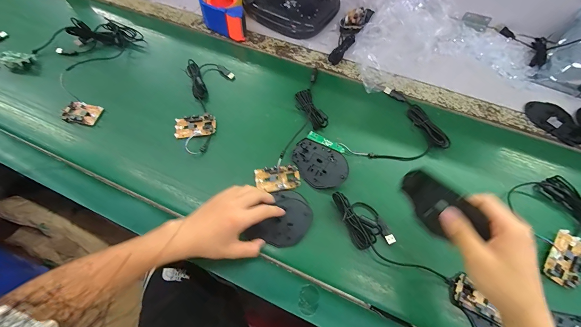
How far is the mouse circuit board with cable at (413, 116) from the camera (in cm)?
50.3
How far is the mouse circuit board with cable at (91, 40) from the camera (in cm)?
59.5
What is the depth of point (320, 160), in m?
0.473
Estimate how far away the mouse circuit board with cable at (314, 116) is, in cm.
51.3
